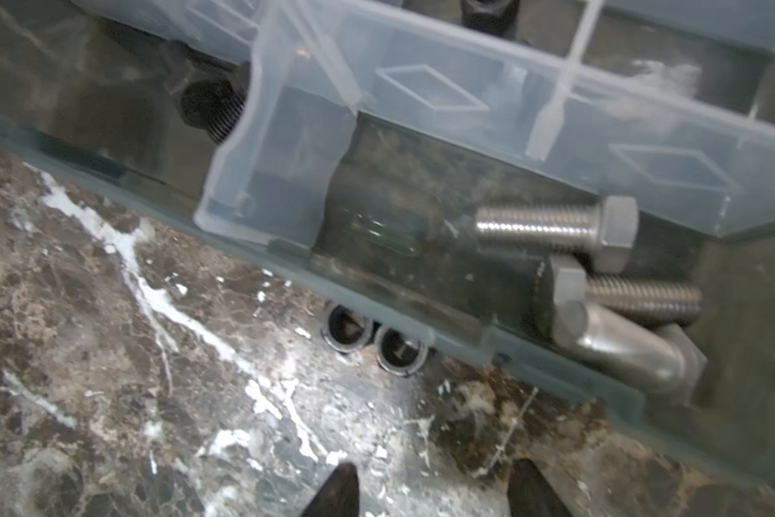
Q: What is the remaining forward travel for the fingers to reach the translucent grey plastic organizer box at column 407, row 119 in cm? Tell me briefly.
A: Approximately 7.8 cm.
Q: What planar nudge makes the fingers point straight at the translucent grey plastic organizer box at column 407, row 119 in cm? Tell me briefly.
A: 0.8 cm left and 8.5 cm up, then it's aligned.
